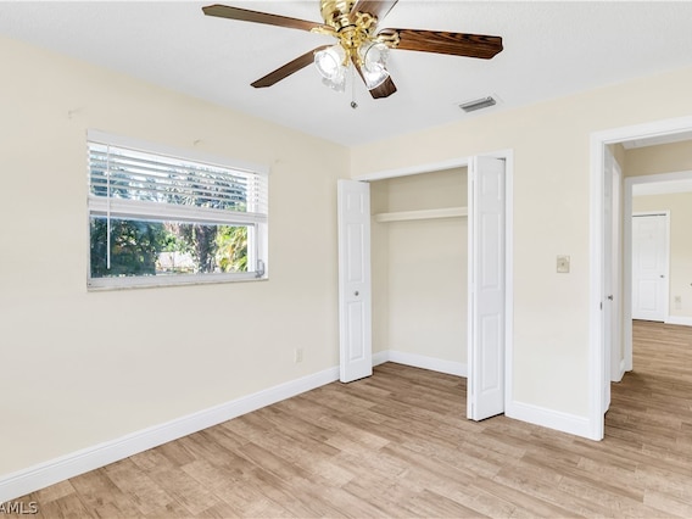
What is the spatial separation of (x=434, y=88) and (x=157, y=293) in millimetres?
2455

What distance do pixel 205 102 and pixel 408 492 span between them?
9.89 ft

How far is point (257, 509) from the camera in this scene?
200cm

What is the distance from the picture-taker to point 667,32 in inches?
80.8

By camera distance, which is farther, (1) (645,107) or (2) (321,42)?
(1) (645,107)

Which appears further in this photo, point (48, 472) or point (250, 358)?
point (250, 358)

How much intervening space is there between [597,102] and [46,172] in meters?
3.65

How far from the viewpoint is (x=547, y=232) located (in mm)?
2970

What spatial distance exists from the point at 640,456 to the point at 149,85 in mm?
4114

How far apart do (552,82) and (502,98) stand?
35 centimetres

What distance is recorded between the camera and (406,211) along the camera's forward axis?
4569mm

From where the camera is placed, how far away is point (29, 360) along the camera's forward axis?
213cm

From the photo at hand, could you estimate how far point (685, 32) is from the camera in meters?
2.06

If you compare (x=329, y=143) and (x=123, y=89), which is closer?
(x=123, y=89)

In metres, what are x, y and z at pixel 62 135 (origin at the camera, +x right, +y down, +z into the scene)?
(-1.70, -0.74, 2.26)

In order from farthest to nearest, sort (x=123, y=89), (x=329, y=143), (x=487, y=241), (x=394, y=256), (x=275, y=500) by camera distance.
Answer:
(x=394, y=256) → (x=329, y=143) → (x=487, y=241) → (x=123, y=89) → (x=275, y=500)

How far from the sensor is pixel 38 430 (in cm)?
216

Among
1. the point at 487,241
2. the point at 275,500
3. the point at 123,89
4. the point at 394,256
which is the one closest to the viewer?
the point at 275,500

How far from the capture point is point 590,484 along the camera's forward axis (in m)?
2.20

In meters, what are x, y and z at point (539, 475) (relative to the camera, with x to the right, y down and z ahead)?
(1.15, 1.29, 2.28)

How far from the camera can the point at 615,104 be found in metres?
2.69

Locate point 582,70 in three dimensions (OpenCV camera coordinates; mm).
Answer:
(1531, -1224, 2480)

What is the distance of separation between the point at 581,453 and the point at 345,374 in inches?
83.0
